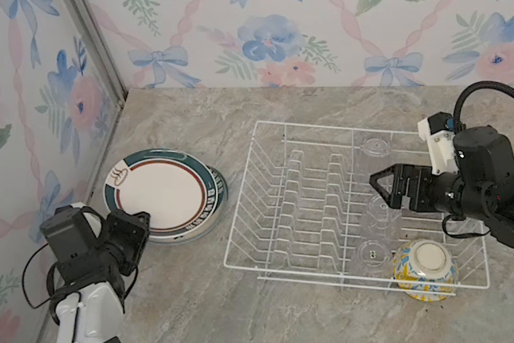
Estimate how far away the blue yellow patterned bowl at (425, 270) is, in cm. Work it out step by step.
Opposite edges: (425, 238), (425, 303)
True span ≈ 11.3 cm
Span in pixels = 303 − 238 = 65 px
Focal length ≈ 490 px
Distance = focal length × true span ÷ span in pixels = 490 × 11.3 ÷ 65 = 85.2 cm
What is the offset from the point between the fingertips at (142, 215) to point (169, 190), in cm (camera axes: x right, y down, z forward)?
2.6, -3.9, 6.8
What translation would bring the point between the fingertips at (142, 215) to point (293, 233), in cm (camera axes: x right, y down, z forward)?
26.7, 4.7, 8.2
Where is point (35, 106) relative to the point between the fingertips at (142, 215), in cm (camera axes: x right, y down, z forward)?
-21.8, -20.1, 4.0
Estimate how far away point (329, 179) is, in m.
0.995
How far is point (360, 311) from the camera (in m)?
0.889
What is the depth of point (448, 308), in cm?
88.7
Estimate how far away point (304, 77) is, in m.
1.223
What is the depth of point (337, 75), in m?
1.222
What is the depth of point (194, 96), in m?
1.226
